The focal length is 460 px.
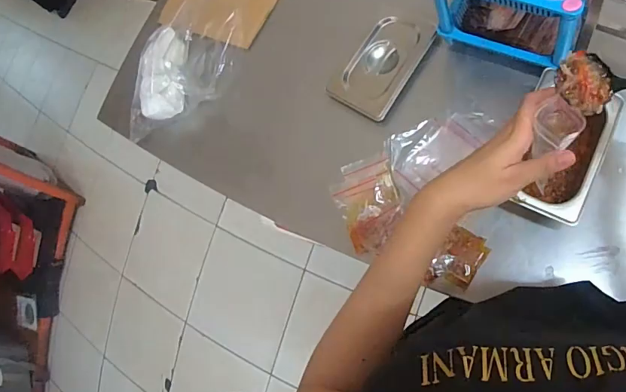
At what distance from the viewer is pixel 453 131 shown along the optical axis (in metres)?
0.634

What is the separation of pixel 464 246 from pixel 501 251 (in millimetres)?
52

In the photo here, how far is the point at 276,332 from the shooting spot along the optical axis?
1.599 meters

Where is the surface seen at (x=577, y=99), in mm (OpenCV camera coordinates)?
(194, -70, 295)

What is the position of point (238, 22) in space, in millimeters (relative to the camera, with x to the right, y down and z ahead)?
(-149, -300, 795)

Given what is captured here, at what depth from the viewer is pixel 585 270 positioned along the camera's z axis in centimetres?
53.4

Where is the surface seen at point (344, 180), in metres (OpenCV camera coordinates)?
(0.045, -0.022, 0.661)

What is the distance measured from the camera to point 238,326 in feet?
5.443

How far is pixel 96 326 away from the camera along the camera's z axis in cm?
185.8

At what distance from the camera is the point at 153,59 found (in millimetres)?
762

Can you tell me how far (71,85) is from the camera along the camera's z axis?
2.349m

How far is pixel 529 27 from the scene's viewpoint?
22.56 inches

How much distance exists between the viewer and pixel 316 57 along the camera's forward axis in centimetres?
74.9
